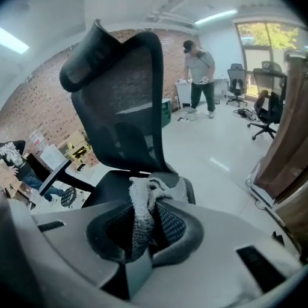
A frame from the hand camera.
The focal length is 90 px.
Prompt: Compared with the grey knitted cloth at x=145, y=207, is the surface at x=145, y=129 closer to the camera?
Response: No

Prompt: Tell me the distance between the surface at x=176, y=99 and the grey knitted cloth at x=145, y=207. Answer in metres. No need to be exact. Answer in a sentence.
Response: A straight line from the surface at x=176, y=99 to the grey knitted cloth at x=145, y=207 would be 2.99 metres long.

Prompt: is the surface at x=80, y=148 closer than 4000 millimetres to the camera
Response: Yes

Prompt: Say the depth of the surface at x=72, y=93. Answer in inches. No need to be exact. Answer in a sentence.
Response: The distance between the lens and the surface at x=72, y=93 is 10 inches.

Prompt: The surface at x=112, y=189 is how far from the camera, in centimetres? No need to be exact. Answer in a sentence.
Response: From the lens, the surface at x=112, y=189 is about 44 centimetres away.

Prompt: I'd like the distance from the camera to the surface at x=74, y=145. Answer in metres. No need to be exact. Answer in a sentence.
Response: The estimated depth of the surface at x=74, y=145 from the camera is 1.42 metres.

